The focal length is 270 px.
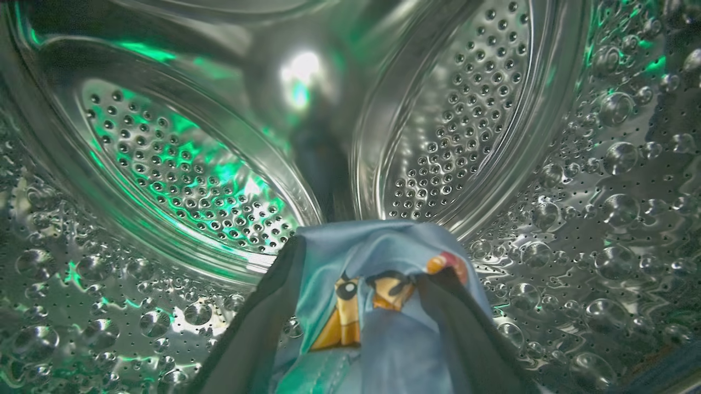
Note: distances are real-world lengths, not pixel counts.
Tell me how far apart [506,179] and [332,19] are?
22.3 centimetres

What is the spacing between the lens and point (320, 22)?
0.206m

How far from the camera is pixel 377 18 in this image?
0.688ft

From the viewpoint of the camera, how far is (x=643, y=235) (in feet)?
0.576

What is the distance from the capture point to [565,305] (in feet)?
0.696

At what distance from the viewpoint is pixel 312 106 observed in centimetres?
24.5

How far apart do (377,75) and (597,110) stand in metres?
0.181

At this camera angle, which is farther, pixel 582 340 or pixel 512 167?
pixel 512 167

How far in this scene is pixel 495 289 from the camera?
265 mm

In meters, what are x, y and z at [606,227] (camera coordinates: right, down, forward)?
(0.197, 0.015, 0.199)

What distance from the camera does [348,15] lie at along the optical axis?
0.673 ft

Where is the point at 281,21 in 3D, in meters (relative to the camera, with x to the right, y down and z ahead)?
(-0.053, -0.144, 0.203)

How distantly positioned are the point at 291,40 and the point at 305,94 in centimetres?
4.3

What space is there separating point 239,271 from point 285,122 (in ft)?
0.571

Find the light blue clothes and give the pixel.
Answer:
[383,339]

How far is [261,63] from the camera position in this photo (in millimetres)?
222
